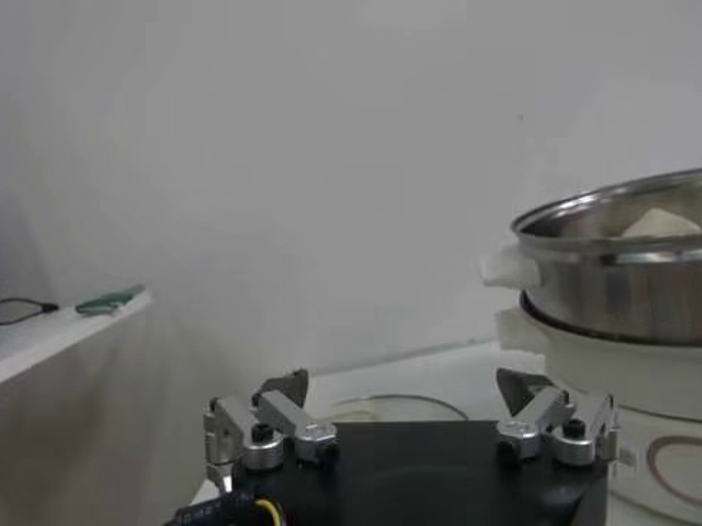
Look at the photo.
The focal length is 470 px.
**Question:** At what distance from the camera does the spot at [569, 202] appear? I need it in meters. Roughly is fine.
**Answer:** 0.48 meters.

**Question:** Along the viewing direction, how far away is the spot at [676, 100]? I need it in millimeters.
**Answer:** 631 millimeters.

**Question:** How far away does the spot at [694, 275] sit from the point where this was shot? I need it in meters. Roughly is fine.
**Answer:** 0.26 meters.

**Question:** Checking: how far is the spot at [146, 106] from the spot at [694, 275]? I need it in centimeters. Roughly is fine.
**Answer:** 74 centimeters.

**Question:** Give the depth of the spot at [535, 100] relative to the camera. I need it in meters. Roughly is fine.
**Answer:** 0.65 meters.

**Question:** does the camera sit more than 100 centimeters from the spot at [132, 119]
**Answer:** No.

